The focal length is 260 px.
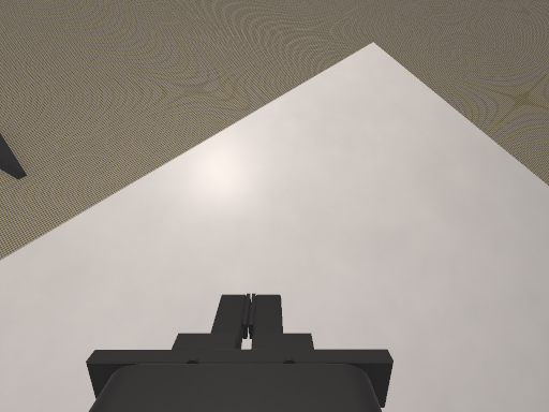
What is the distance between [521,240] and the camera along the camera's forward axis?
0.23 meters

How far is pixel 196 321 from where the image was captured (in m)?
0.17

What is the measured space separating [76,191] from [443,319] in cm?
137.6

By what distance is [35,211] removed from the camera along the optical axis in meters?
1.08

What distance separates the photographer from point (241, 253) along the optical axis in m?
0.19

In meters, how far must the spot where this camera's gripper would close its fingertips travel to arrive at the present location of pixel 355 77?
0.25

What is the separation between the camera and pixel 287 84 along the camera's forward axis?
4.979ft

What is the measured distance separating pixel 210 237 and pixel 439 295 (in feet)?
0.59

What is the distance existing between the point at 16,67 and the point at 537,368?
208.1cm

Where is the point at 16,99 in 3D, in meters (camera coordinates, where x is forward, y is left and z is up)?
(1.268, 1.262, 0.522)

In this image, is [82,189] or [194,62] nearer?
[82,189]

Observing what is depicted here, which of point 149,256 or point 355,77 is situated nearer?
point 149,256

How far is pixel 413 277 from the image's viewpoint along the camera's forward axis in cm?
20.1

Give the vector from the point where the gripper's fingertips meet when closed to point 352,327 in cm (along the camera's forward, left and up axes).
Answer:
(4.1, -6.7, -3.4)

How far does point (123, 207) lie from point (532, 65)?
2773mm

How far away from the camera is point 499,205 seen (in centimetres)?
23.6

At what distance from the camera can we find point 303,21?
174.5cm

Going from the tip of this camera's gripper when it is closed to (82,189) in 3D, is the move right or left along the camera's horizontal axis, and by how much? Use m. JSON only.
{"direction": "left", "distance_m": 0.835}

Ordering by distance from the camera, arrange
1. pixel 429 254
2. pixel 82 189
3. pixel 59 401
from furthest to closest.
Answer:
1. pixel 82 189
2. pixel 429 254
3. pixel 59 401

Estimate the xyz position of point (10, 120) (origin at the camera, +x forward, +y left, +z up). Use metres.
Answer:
(1.222, 1.246, 0.402)

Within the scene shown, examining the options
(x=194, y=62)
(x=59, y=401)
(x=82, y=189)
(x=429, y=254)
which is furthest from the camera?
(x=194, y=62)

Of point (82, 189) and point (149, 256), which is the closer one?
point (149, 256)

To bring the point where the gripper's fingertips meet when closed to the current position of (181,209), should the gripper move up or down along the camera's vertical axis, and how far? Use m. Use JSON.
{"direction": "up", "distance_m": 0.048}

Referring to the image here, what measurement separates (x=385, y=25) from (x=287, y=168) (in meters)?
2.18

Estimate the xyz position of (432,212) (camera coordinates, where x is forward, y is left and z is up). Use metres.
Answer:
(0.225, -0.137, -0.006)

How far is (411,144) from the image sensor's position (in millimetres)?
250

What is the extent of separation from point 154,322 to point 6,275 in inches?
3.98
